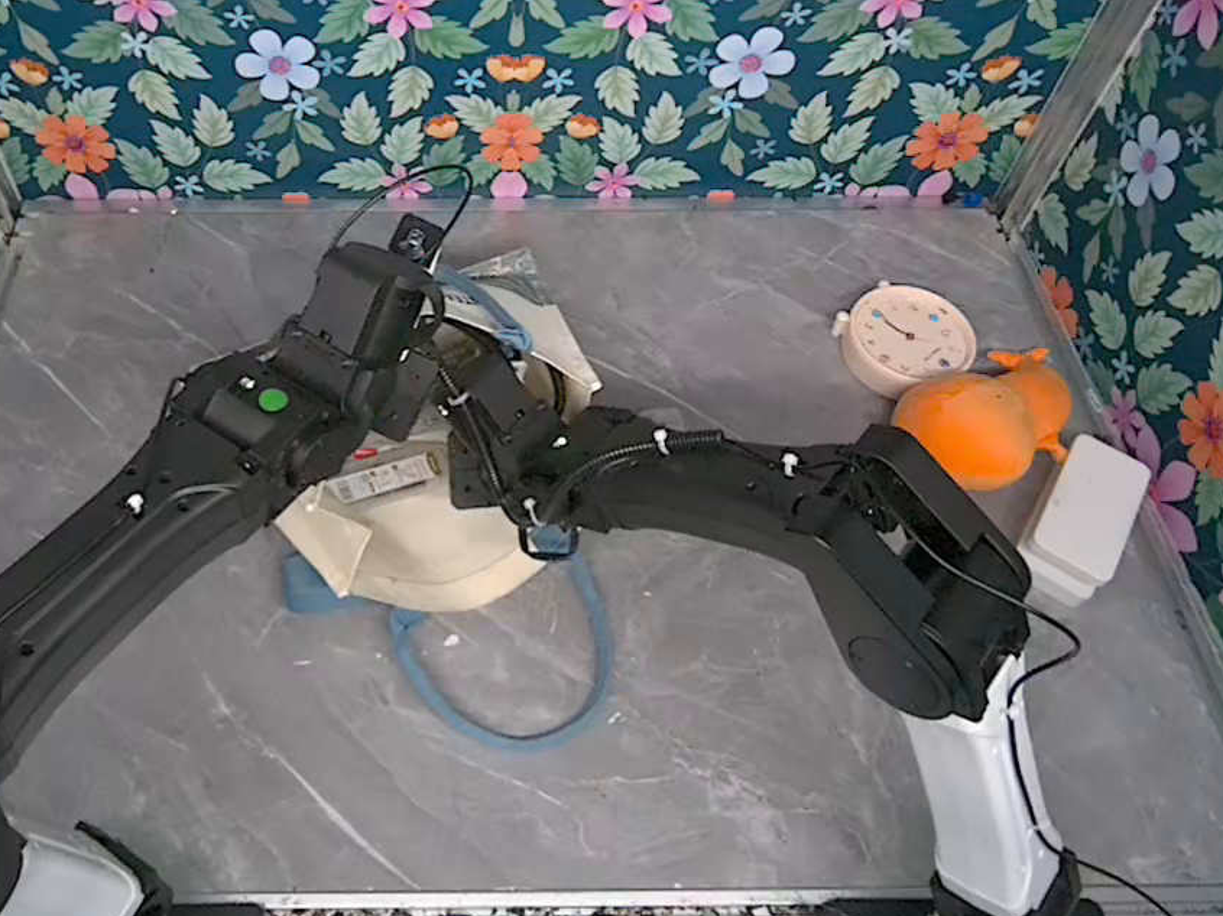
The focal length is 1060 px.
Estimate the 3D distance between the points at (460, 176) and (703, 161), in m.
0.281
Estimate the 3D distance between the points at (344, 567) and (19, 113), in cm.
66.4
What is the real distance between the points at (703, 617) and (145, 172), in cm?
78.3
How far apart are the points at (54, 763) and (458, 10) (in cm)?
77.8
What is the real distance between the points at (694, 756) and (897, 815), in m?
0.158
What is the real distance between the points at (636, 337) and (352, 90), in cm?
40.8
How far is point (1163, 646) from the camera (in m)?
0.905
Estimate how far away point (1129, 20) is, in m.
1.039
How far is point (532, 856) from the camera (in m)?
0.808
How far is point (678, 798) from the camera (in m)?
0.833
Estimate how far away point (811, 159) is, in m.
1.231
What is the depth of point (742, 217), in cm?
123.1
